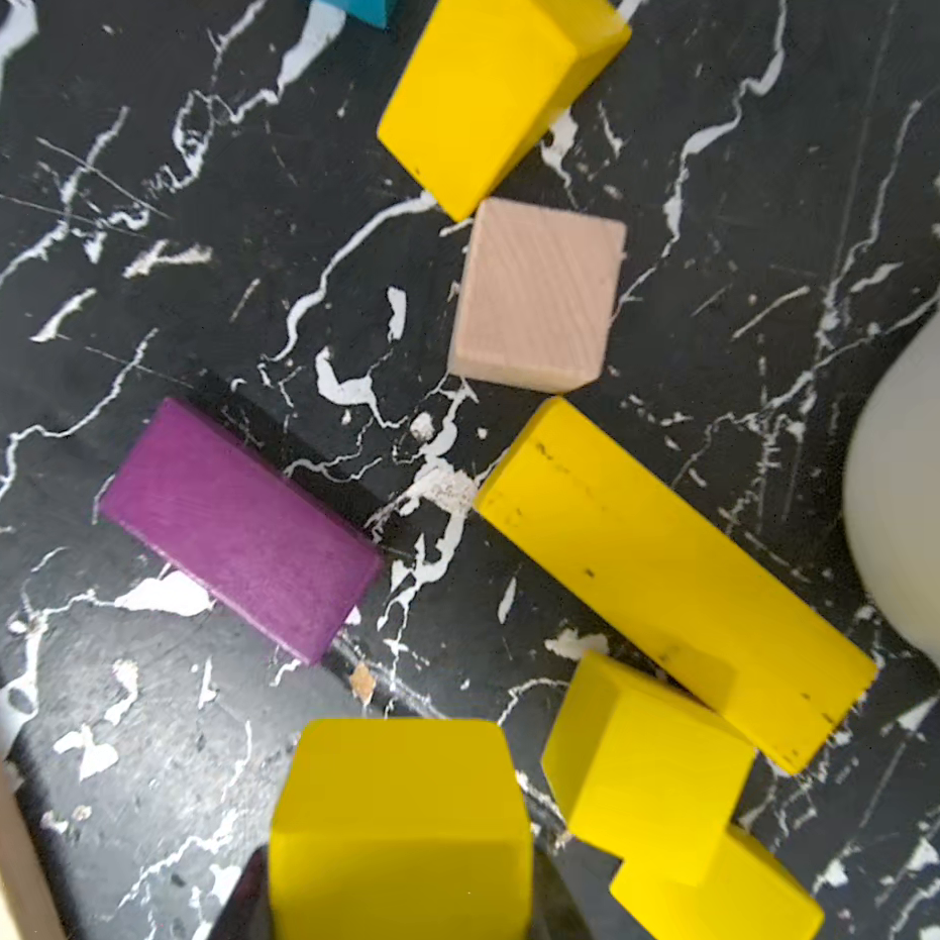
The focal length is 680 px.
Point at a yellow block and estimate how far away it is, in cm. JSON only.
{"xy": [576, 501], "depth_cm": 14.7}
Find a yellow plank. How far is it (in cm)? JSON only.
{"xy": [737, 926], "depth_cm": 14.4}
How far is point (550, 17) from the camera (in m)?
0.130
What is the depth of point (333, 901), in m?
0.078
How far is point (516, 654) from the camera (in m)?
0.163
